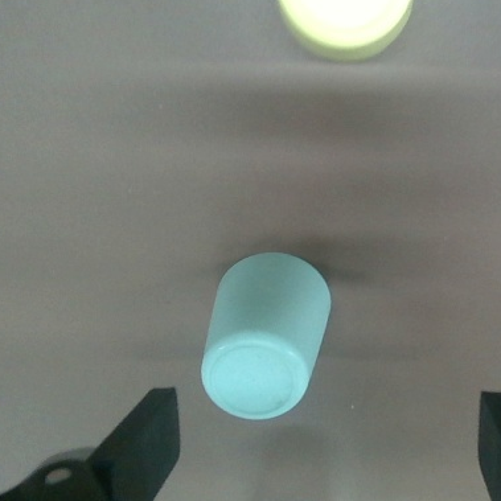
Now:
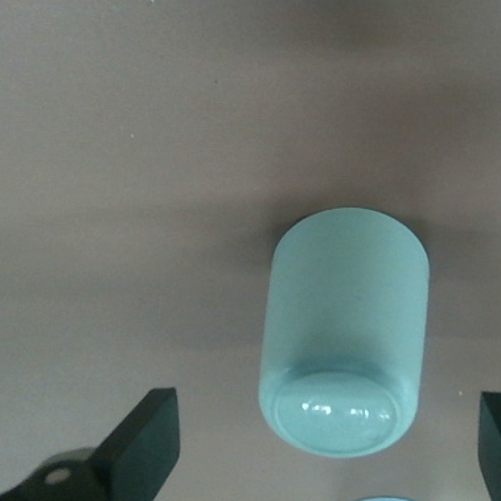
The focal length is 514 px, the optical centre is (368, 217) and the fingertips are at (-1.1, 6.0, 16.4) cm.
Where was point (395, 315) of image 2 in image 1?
[301, 321]
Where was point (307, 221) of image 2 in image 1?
[246, 259]
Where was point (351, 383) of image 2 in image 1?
[268, 359]
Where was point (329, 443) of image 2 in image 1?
[248, 406]
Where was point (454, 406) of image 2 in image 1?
[346, 417]
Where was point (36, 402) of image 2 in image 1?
[4, 400]
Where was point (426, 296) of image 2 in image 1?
[326, 318]
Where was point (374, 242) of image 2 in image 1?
[293, 275]
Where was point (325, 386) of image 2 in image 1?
[250, 360]
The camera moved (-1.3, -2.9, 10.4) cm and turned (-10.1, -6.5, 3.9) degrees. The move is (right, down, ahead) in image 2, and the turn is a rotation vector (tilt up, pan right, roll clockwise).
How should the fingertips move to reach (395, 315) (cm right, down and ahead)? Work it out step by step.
Match in image 1: (301, 321)
Lens distortion: small
Corrected for the turn = (301, 321) rotated by (10.1, 6.5, -3.9) degrees = (365, 231)
Shift in y = 231 - 315 = -84 px
Pixels from centre = 231 - 217 = 14 px
Depth = (focal length * move down - pixels from centre * move ahead) / shift = (514 * (-2.9) - 14 * 10.4) / (-84) = (-1490.6 - 145.6) / (-84) = -1636.2 / (-84) = 19.5 cm
Right of the camera = (x - centre x) * depth / focal length = (395 - 368) * 19.5 / 514 = 1.0 cm
Down from the camera = (y - centre y) * depth / focal length = (315 - 217) * 19.5 / 514 = 3.7 cm
From the fingertips = (right, down, depth) - fingertips = (1.0, 3.7, 19.5) - (-1.1, 6.0, 16.4) = (2.1, -2.3, 3.1) cm
Between the fingers? no
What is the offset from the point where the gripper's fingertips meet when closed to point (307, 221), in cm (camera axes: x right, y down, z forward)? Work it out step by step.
Match in image 1: (246, 259)
Lens distortion: small
Corrected for the turn = (246, 259) rotated by (10.1, 6.5, -3.9) degrees = (306, 174)
Shift in y = 174 - 221 = -47 px
Pixels from centre = 174 - 217 = -43 px
Depth = (focal length * move down - pixels from centre * move ahead) / shift = (514 * (-2.9) - (-43) * 10.4) / (-47) = (-1490.6 - (-447.2)) / (-47) = -1043.4 / (-47) = 22.2 cm
Right of the camera = (x - centre x) * depth / focal length = (307 - 368) * 22.2 / 514 = -2.6 cm
Down from the camera = (y - centre y) * depth / focal length = (221 - 217) * 22.2 / 514 = 0.2 cm
From the fingertips = (right, down, depth) - fingertips = (-2.6, 0.2, 22.2) - (-1.1, 6.0, 16.4) = (-1.5, -5.8, 5.8) cm
Between the fingers? no
